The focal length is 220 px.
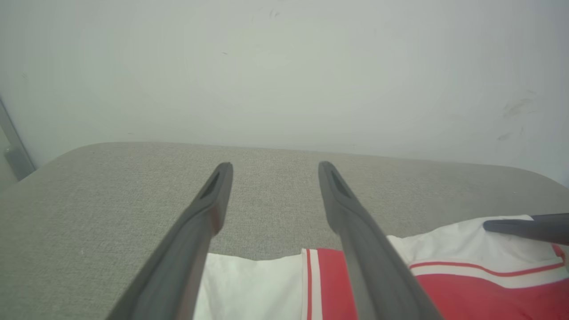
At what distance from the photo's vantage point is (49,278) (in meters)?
0.187

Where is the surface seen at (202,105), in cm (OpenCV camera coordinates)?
(-20.9, -12.4, 56.2)

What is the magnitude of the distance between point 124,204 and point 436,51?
27.77 inches

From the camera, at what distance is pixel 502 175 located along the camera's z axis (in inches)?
17.68

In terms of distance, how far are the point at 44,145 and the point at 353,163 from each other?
0.857 metres

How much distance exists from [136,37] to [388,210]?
0.616 meters

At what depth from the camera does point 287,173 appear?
370 mm

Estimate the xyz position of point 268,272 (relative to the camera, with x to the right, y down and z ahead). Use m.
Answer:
(-0.014, 0.119, 0.216)

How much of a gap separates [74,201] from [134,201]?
8.0cm

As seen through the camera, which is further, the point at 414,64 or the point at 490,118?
the point at 490,118

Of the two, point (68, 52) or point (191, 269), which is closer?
point (191, 269)

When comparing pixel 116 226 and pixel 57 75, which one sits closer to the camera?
pixel 116 226

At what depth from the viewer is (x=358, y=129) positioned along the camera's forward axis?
2.015 ft

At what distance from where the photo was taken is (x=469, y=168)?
0.462m

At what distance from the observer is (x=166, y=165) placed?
1.189 feet

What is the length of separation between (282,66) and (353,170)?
0.301 m

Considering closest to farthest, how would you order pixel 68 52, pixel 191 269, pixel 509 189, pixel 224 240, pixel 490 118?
pixel 191 269
pixel 224 240
pixel 509 189
pixel 68 52
pixel 490 118

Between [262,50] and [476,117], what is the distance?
63.5cm

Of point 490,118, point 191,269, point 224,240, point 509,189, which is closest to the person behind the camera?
point 191,269

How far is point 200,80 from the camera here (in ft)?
1.745

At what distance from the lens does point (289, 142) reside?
2.052ft

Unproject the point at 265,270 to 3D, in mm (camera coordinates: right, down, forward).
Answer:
(-17, 117, 217)

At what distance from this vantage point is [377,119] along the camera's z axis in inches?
23.73
